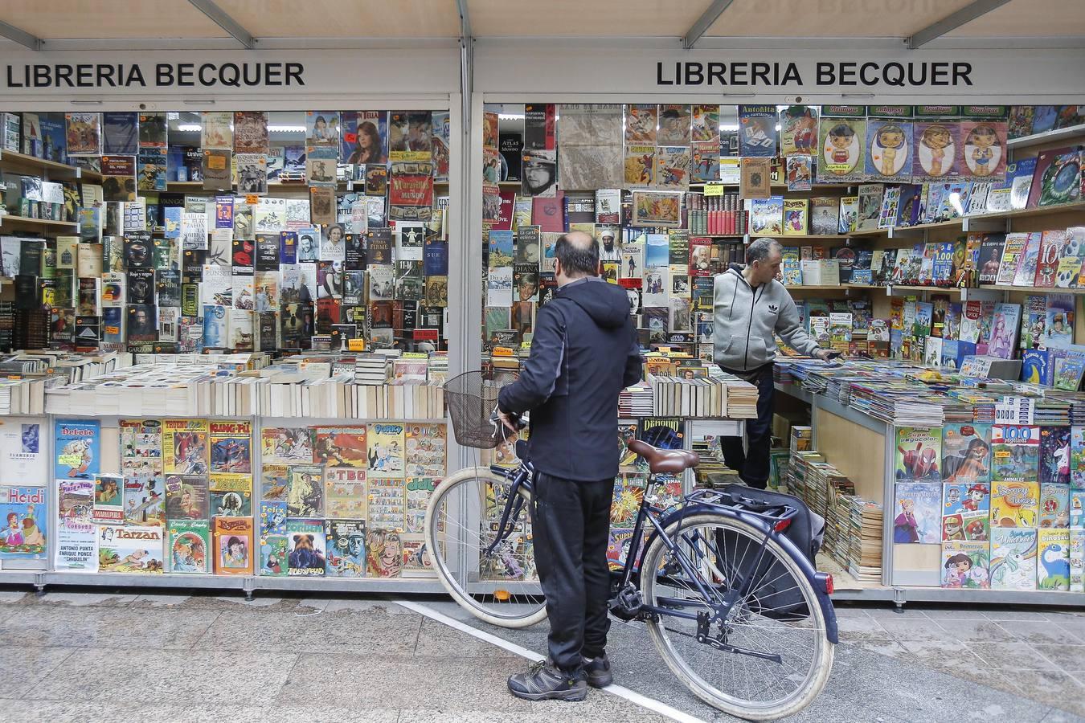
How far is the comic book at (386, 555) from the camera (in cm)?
437.9
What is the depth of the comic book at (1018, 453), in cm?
433.2
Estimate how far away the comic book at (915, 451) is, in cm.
433.2
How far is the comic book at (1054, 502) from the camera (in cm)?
433.2
